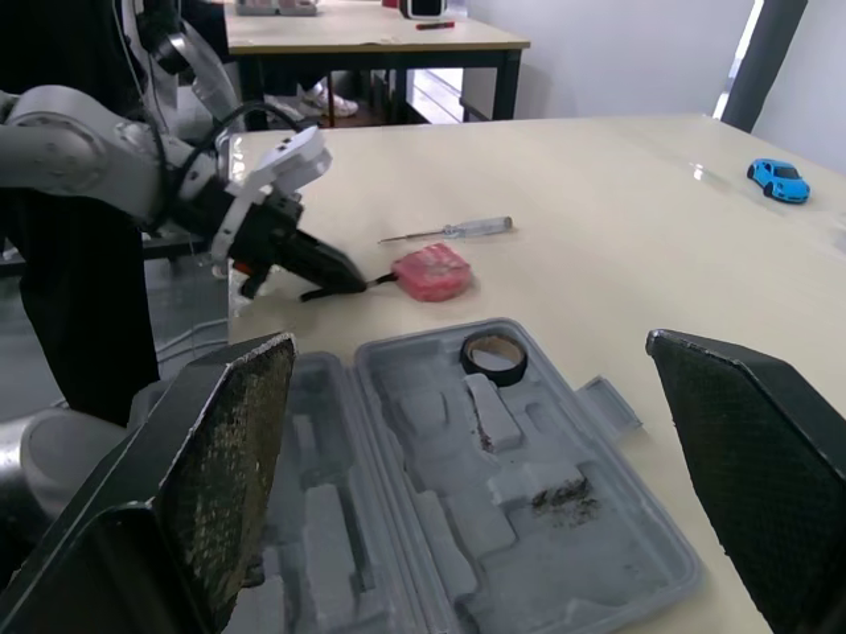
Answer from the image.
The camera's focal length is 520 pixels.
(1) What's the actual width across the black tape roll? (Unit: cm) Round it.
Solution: 4 centimetres
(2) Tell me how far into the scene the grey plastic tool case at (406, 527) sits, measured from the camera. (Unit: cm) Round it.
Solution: 24 centimetres
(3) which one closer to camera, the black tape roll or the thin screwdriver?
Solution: The black tape roll
